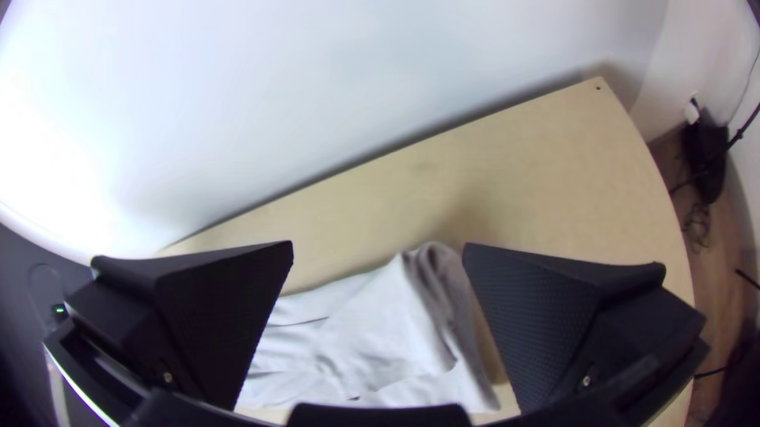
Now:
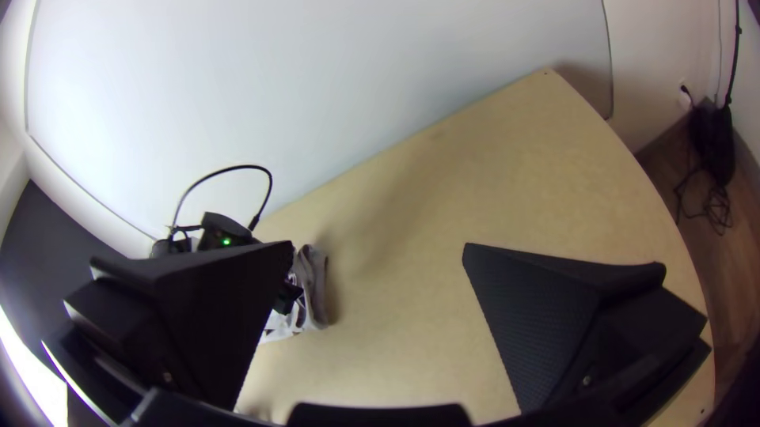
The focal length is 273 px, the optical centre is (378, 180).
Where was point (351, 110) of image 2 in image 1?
[274, 122]
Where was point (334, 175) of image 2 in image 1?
[262, 197]
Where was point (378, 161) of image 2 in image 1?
[323, 194]
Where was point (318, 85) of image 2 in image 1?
[212, 90]
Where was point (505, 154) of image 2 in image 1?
[534, 236]
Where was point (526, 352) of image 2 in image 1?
on the gripper
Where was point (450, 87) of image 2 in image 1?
[447, 86]
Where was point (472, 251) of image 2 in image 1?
on the gripper
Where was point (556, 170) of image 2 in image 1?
hidden
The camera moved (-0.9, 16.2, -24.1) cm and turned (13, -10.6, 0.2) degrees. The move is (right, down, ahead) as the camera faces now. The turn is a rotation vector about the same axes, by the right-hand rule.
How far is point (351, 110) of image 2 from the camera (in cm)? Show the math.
In image 1: (274, 122)
Lens distortion: too large to triangulate
Depth by eye ≈ 59.5 cm
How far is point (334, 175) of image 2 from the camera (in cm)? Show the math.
In image 1: (262, 197)
Lens distortion: too large to triangulate
Depth by eye ≈ 74.3 cm
